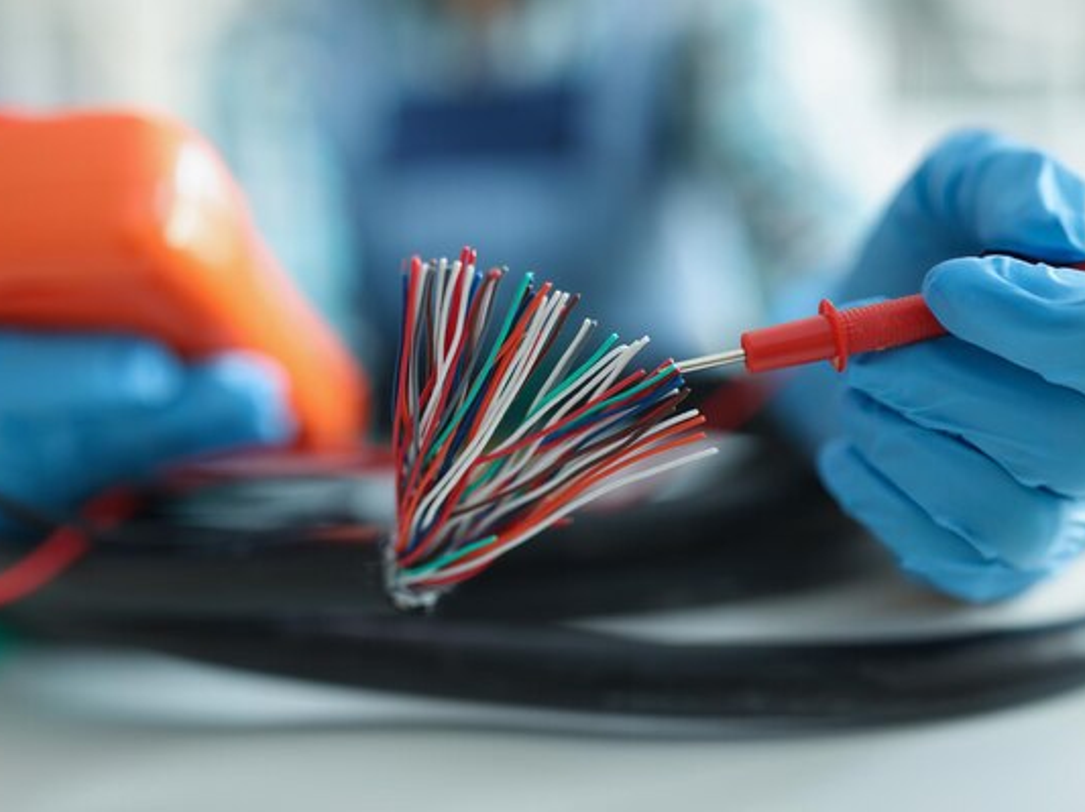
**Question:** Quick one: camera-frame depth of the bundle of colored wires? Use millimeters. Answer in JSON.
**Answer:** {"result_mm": 265}

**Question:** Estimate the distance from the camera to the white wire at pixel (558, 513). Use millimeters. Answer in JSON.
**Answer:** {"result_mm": 258}

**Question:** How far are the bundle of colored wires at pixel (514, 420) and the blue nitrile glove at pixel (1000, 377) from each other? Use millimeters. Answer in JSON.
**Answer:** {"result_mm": 109}

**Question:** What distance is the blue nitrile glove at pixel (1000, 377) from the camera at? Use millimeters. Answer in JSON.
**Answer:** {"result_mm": 251}

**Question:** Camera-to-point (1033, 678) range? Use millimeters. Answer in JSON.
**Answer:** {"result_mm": 294}

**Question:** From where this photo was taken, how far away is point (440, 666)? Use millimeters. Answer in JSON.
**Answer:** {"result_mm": 292}

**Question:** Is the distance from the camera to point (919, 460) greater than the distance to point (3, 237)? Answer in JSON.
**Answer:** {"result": false}

